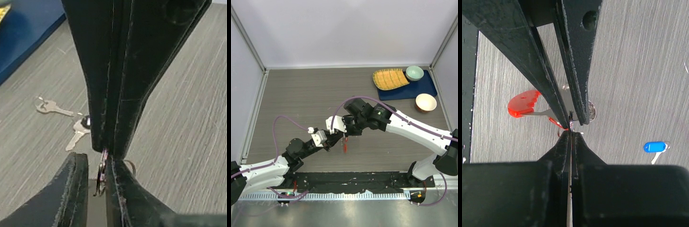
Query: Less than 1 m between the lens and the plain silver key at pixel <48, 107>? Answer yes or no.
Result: Yes
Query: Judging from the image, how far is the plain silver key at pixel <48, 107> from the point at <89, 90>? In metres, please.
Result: ~0.359 m
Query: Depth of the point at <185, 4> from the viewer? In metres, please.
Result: ~0.094 m
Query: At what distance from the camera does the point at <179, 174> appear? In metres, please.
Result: ~0.380 m
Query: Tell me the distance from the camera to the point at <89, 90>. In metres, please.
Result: ~0.129 m
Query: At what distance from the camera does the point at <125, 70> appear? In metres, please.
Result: ~0.117 m
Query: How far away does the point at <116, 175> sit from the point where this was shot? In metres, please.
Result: ~0.117 m
